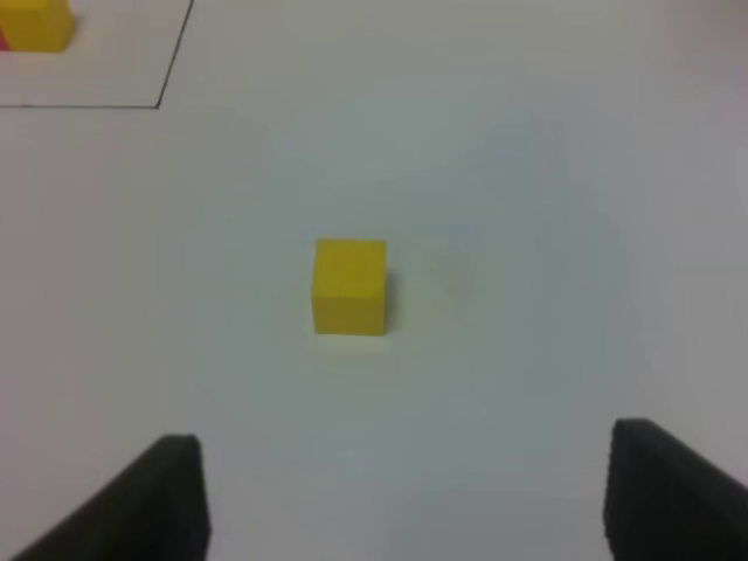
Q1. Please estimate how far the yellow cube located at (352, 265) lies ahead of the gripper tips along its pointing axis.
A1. 265 millimeters

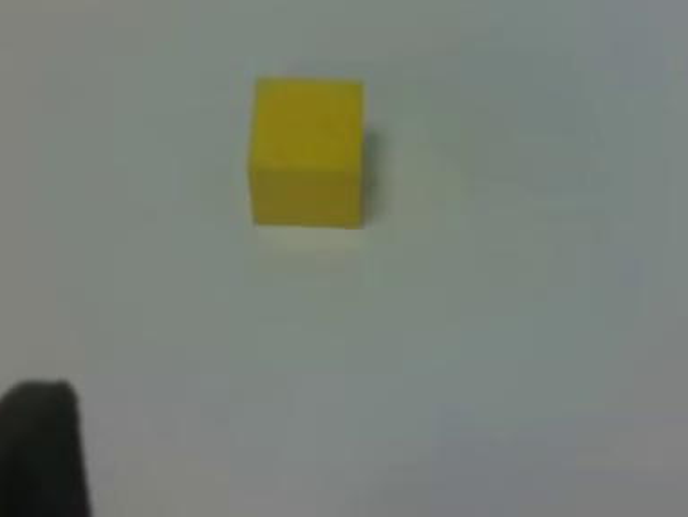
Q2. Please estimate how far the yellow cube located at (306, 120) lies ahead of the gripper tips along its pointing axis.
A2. 265 millimeters

